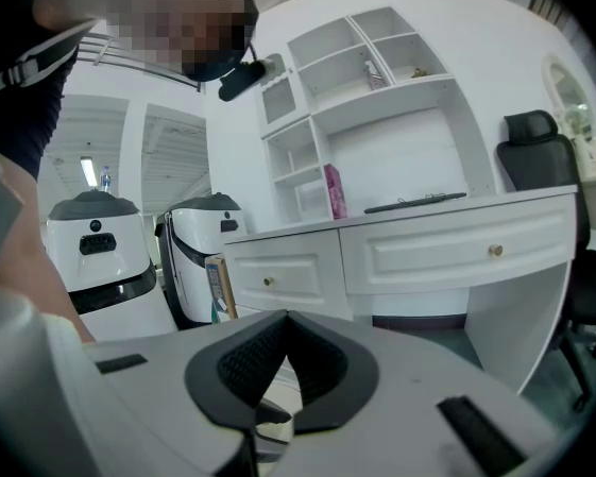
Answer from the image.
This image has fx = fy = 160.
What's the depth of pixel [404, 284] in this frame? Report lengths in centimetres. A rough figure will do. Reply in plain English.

The distance from the camera to pixel [404, 284] is 28 centimetres.

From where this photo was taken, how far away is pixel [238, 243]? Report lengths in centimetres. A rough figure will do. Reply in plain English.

Seen from the camera, pixel [238, 243] lies at a depth of 47 centimetres.

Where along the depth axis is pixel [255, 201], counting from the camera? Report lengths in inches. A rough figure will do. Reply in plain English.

From where the picture was taken, pixel [255, 201] is about 53 inches away.

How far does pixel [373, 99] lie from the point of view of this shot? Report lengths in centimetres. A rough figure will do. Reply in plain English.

Seen from the camera, pixel [373, 99] lies at a depth of 55 centimetres.

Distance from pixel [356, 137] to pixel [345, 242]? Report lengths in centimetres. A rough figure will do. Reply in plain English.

Measured point to point, pixel [345, 242] and pixel [356, 137] are 83 centimetres apart.

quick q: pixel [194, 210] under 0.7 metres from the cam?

No

